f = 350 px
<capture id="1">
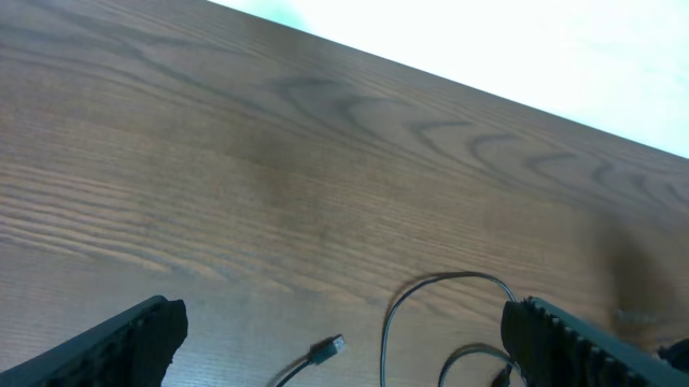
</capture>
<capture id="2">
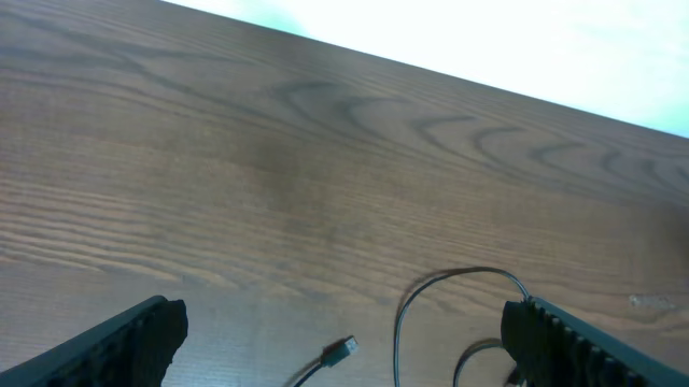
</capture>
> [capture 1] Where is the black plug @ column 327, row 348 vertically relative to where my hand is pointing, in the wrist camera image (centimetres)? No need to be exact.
down by 25 centimeters
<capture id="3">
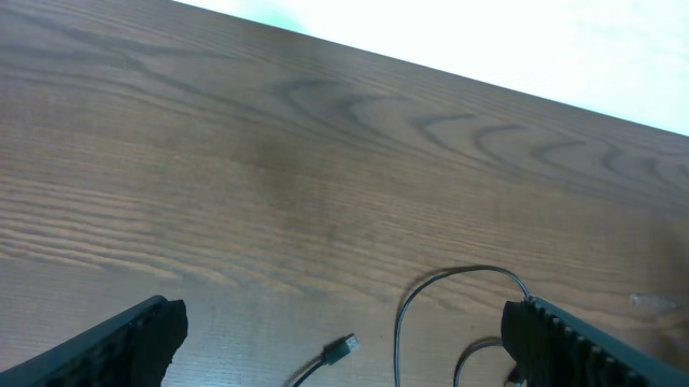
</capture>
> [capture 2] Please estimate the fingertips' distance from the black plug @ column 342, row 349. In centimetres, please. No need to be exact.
about 33 centimeters
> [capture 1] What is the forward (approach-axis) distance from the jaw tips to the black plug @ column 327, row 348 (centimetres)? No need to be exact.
about 20 centimeters
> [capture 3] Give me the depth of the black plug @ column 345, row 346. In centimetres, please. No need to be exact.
about 39 centimeters
